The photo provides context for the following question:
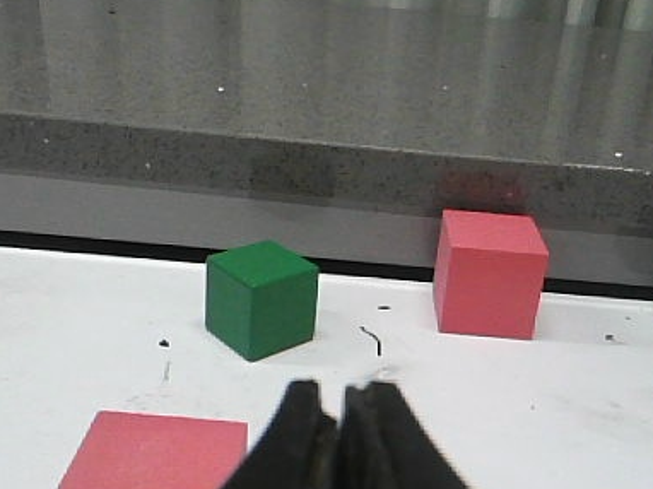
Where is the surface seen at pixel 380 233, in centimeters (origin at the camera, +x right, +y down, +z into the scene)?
(3.8, -0.8, 58.4)

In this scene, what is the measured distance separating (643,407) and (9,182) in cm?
43.2

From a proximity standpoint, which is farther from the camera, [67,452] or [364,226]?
[364,226]

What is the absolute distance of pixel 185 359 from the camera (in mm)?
477

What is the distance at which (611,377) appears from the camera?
1.621 ft

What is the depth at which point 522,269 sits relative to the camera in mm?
504

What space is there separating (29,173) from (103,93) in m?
0.086

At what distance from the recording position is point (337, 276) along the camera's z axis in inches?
23.06

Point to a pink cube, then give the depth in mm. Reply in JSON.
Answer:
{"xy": [491, 274], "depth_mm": 507}

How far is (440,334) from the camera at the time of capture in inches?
20.62

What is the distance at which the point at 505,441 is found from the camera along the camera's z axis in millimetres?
429

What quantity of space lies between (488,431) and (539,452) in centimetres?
2.8

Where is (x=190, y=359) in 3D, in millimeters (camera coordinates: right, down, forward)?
(-77, 65, 477)

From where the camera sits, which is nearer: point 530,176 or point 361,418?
point 361,418

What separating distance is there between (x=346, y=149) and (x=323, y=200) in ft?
0.134

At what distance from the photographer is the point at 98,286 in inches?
21.60

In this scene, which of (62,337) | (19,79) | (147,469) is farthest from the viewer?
(19,79)

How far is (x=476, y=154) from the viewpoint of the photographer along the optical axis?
557mm
